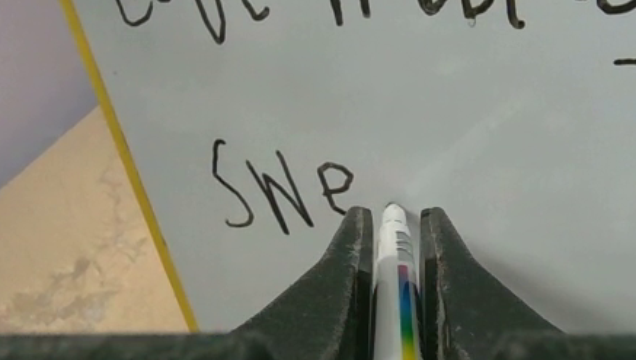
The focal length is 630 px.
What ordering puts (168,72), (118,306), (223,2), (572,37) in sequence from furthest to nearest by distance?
(118,306) > (168,72) > (223,2) > (572,37)

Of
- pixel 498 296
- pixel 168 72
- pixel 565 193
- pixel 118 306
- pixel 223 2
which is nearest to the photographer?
pixel 498 296

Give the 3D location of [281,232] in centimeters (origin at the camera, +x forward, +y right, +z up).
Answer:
(25.5, -1.3, -2.0)

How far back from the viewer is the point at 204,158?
26.0 centimetres

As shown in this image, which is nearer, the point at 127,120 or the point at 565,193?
the point at 565,193

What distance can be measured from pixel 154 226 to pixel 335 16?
0.482 feet

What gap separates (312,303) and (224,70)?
0.154 meters

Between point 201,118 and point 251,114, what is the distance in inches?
0.99

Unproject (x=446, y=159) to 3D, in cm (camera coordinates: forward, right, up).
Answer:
(19.7, 4.1, 0.7)

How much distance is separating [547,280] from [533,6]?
0.288 ft

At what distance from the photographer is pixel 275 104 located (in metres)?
0.226

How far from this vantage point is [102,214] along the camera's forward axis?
0.533 meters

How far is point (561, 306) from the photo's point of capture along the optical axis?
0.198m

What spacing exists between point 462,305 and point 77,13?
0.730 ft

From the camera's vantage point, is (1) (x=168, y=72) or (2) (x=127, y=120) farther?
(2) (x=127, y=120)

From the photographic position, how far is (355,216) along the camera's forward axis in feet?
0.459

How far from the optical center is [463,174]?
196mm

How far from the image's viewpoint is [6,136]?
0.647 meters

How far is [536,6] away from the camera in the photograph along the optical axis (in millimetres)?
161

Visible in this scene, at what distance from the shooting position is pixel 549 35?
162mm

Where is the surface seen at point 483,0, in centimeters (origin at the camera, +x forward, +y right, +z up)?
(16.8, 4.6, 4.9)

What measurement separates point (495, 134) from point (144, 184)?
165mm

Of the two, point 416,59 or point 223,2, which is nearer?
point 416,59
